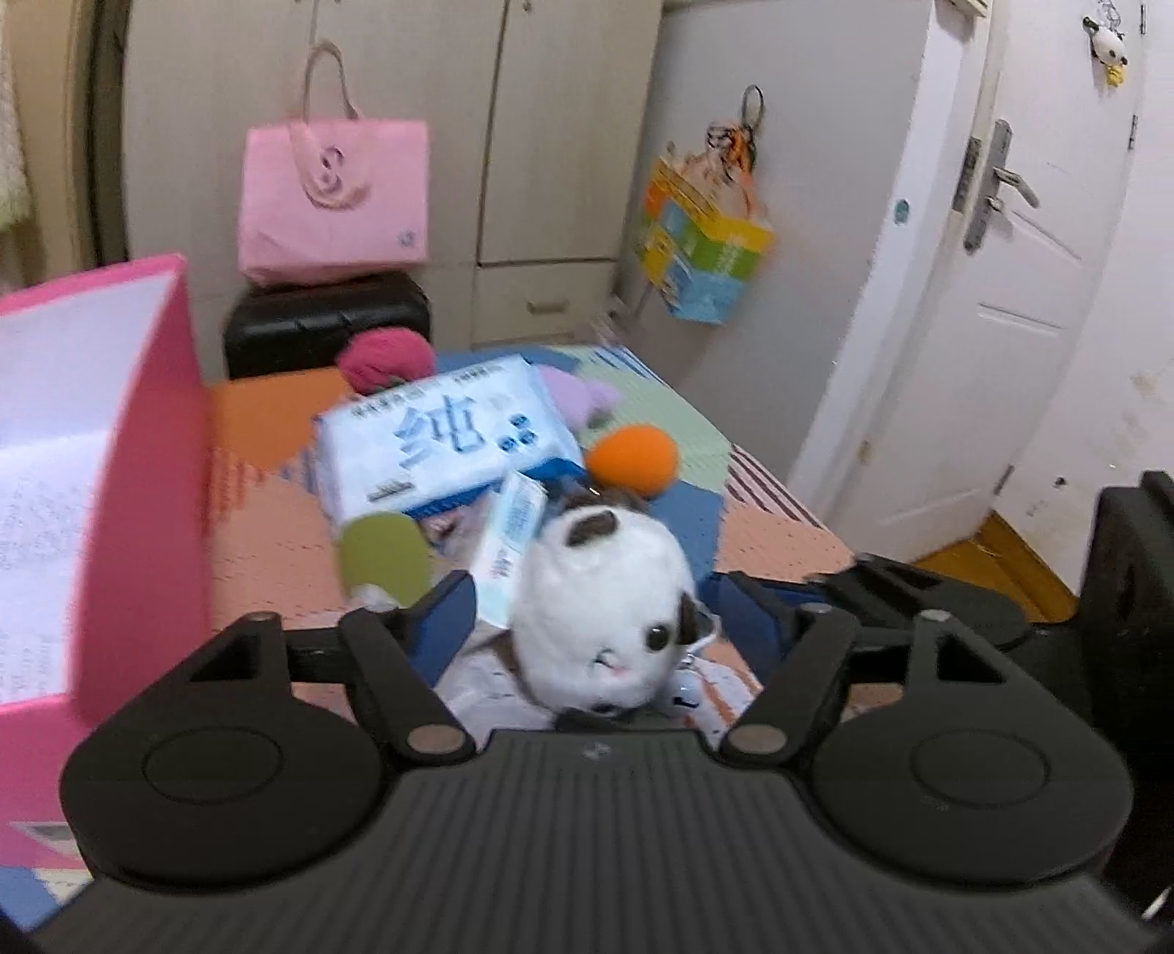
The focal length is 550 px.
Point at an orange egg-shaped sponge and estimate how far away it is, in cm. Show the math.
Pixel: (634, 458)
Edges: (591, 446), (679, 471)
Apparent size = sqrt((679 - 591)^2 + (471 - 446)^2) = 91 px
Real size ≈ 5.0 cm
Distance = focal length * real size / apparent size = 550 * 5.0 / 91 = 30.2 cm
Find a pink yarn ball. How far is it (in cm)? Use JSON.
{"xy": [386, 357], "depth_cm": 28.8}
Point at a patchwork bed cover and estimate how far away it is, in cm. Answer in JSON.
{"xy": [777, 543], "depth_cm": 29.6}
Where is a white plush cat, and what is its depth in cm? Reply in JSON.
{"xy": [602, 609], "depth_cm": 16.5}
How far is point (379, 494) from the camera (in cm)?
23.6
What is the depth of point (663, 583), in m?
0.17
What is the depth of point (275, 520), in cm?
24.3
